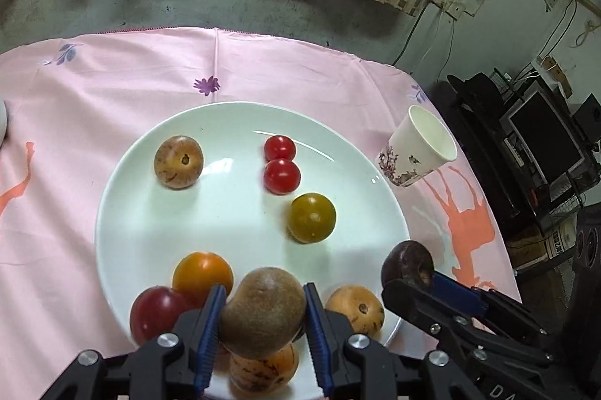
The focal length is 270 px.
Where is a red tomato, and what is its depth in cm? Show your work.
Location: (283, 176)
Opposite edges: (263, 176), (300, 176)
Size in the image = 300 - 263 = 37 px
Real size: about 3.2 cm
Depth = focal length * real size / size in the image = 270 * 3.2 / 37 = 23.4 cm
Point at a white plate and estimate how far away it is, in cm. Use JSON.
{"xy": [147, 226], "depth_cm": 19.7}
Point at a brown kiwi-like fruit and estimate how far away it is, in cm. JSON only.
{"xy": [263, 315], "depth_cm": 9.6}
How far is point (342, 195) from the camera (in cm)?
26.0
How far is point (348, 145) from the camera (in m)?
0.260
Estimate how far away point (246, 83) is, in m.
0.295
